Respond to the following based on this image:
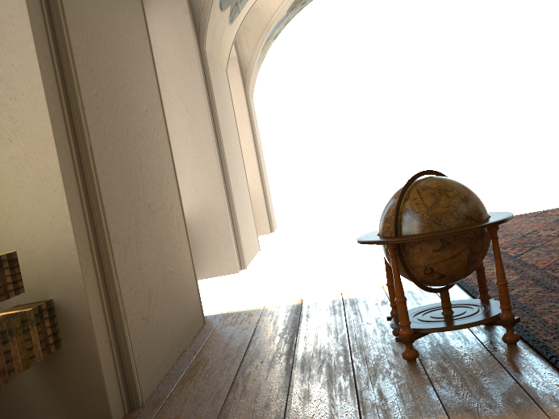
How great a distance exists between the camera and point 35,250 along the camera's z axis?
17.1ft

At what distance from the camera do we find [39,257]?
522cm

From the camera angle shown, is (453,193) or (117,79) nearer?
(453,193)

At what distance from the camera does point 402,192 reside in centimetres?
566

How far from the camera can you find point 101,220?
5.61 m

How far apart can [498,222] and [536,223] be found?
7308mm

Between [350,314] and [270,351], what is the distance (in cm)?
134

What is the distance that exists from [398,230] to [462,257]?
21.0 inches

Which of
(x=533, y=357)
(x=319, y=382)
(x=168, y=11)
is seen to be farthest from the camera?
(x=168, y=11)

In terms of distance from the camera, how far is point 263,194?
21162 mm

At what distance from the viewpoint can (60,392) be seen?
208 inches

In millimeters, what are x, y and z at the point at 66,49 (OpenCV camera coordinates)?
(-1645, -1235, 5553)

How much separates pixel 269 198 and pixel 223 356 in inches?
593

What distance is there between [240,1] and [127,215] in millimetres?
10256

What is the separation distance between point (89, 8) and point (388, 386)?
13.5ft

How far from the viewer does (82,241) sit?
5.34m

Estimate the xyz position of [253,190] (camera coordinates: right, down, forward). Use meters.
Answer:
(-0.76, -0.55, 20.92)

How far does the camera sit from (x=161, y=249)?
733cm

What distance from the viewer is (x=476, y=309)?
5885mm

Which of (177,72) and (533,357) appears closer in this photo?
(533,357)

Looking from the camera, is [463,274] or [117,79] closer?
[463,274]

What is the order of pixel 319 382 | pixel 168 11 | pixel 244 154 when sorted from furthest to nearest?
pixel 244 154 → pixel 168 11 → pixel 319 382

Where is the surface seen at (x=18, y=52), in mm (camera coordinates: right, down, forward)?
(-1866, -1122, 5148)
